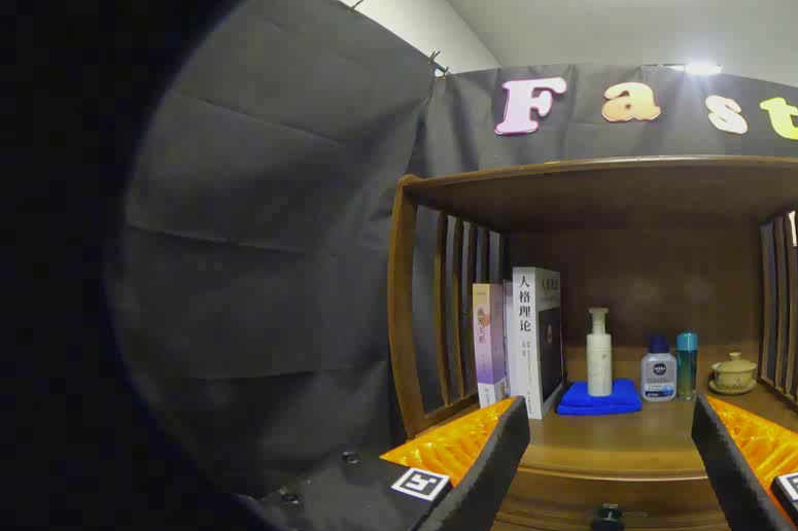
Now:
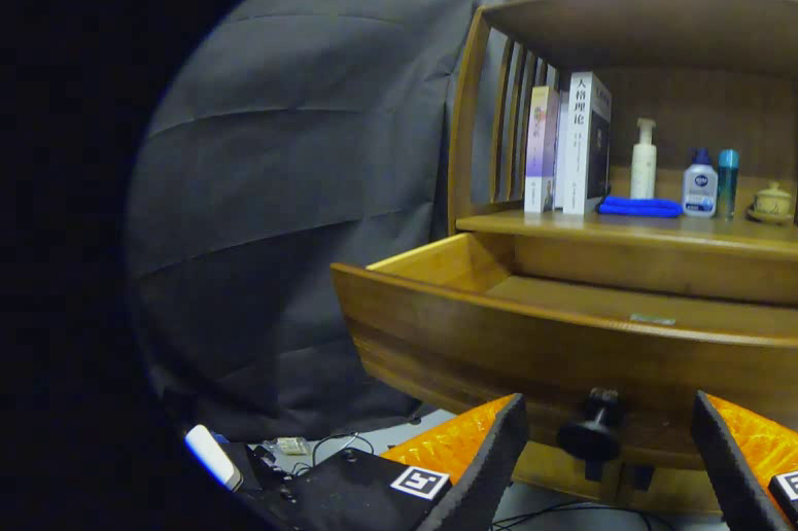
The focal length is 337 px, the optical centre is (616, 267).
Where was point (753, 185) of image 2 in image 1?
[713, 355]
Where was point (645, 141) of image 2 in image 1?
[598, 331]
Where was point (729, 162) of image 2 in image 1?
[688, 345]
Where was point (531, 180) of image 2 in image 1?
[484, 386]
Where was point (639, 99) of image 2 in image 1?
[589, 270]
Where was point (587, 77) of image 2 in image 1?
[530, 273]
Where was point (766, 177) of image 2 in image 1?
[726, 342]
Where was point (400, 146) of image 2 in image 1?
[348, 296]
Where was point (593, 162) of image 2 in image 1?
[546, 361]
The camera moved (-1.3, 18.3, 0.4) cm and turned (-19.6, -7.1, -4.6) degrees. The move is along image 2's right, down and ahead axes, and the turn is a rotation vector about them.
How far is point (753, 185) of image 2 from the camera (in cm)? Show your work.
Match in image 1: (713, 355)
Lens distortion: too large to triangulate
Depth by eye ≈ 63.0 cm
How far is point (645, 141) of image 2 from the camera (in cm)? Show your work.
Match in image 1: (598, 331)
Lens distortion: too large to triangulate
Depth by eye ≈ 57.1 cm
